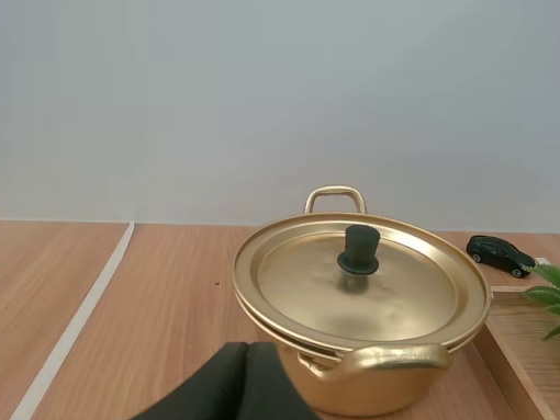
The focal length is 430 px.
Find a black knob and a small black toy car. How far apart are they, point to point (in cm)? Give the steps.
Black knob: at (358, 260), depth ~ 28.0 cm
Small black toy car: at (494, 251), depth ~ 43.6 cm
Difference across the image ~ 16.3 cm
Depth difference = 43.6 - 28.0 = 15.6 cm
Straight-line distance = sqrt(difference across the image**2 + depth difference**2) = sqrt(16.3**2 + 15.6**2) = 22.6 cm
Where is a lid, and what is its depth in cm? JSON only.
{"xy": [334, 284], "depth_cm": 27.0}
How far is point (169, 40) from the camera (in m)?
0.394
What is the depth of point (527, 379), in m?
0.277
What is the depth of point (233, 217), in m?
0.494
